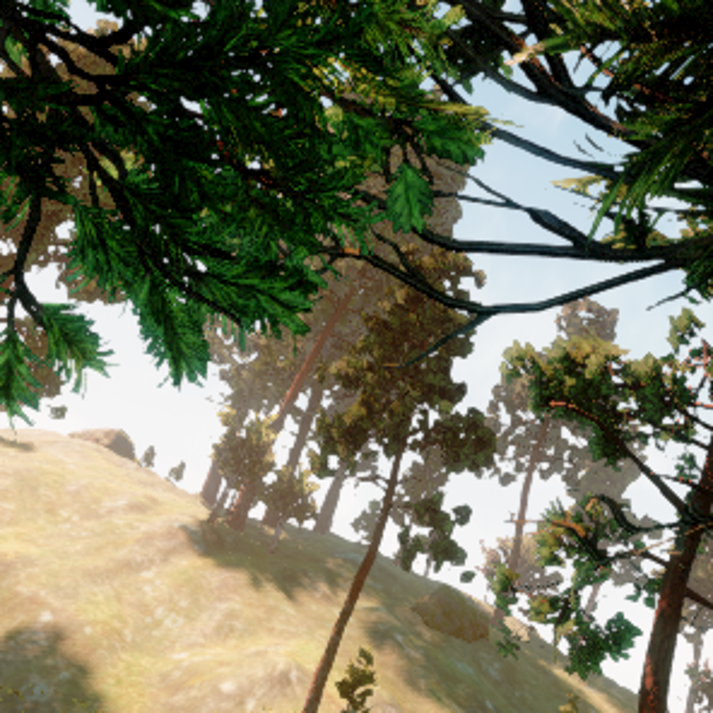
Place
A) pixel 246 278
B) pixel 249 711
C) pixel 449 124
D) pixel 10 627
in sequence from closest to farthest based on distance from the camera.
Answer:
pixel 246 278
pixel 449 124
pixel 249 711
pixel 10 627

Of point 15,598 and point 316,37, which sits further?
point 15,598

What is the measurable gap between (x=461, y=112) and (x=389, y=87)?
308 millimetres

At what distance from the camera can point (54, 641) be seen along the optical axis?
37870 millimetres

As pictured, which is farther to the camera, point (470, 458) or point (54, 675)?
point (54, 675)

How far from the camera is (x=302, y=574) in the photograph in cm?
5605

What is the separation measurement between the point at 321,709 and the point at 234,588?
13.7 meters

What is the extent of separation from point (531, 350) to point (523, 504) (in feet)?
197

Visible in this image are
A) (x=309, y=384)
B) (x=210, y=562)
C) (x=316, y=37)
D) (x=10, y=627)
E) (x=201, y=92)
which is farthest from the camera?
(x=309, y=384)

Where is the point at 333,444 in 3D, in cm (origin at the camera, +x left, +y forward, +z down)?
(115, 3395, 383)

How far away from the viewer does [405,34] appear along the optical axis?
5.86 ft

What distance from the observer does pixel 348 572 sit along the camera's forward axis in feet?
200

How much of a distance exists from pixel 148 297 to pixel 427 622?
191 feet

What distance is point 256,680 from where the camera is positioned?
123ft

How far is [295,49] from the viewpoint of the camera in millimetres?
1670

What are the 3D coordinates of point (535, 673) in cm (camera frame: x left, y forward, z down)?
(-1281, 5833, 2311)

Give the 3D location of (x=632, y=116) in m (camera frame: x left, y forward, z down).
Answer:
(-1.35, 3.93, -1.20)

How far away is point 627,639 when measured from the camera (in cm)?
1670

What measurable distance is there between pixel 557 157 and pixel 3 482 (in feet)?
192

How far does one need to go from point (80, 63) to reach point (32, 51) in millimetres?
54598

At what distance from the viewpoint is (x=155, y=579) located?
48.4m

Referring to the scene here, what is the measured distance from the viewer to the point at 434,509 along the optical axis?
3542 centimetres
